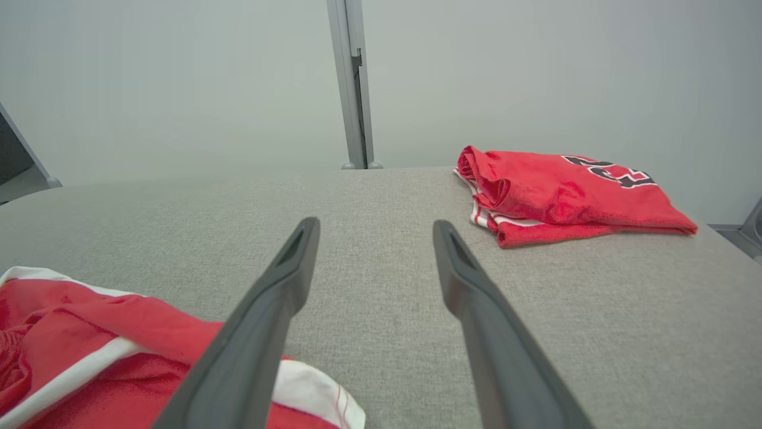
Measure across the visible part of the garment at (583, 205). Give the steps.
Actual size ≈ 20.4 cm
Edge pixels: (473, 195), (684, 215)
Size in pixels = √((684 − 473)² + (215 − 195)²) = 212 px
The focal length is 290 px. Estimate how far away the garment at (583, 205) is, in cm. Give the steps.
Depth = focal length × actual size / size in pixels = 290 × 20.4 / 212 = 27.9 cm
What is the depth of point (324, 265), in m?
0.261
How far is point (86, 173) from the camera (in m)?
0.865
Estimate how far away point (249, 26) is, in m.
0.604
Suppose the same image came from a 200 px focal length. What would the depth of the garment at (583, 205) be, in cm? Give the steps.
Depth = focal length × actual size / size in pixels = 200 × 20.4 / 212 = 19.2 cm
